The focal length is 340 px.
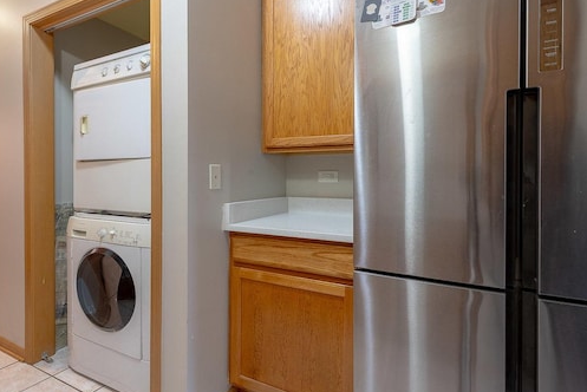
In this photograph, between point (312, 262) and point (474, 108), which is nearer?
point (474, 108)

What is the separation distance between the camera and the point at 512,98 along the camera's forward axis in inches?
37.6

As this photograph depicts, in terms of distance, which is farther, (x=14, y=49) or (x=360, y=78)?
(x=14, y=49)

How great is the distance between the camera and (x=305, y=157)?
6.87 ft

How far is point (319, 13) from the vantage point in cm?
170

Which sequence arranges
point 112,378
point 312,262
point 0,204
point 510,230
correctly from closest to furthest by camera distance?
point 510,230 → point 312,262 → point 112,378 → point 0,204

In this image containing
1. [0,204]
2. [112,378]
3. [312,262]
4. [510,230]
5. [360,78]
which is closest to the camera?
[510,230]

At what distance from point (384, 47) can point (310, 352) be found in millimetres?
1225

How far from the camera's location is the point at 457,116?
1.00 meters

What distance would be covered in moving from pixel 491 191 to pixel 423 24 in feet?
1.77

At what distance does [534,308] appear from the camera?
96 cm

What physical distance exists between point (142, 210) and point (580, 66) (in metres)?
1.68

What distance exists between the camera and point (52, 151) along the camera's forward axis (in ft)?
6.34

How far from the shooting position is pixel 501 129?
3.14ft

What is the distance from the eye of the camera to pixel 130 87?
158 cm

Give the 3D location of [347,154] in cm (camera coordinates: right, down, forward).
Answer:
(31, -24, 196)

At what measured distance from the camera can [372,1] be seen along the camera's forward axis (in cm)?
112

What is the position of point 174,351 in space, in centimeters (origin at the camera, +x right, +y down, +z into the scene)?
(-52, 67, 143)

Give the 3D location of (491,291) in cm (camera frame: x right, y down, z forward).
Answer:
(56, 27, 99)

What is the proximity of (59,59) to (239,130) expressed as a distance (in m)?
1.46

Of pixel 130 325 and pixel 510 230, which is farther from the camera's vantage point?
pixel 130 325

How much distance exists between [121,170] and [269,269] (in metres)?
0.91

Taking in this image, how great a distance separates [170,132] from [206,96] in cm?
22
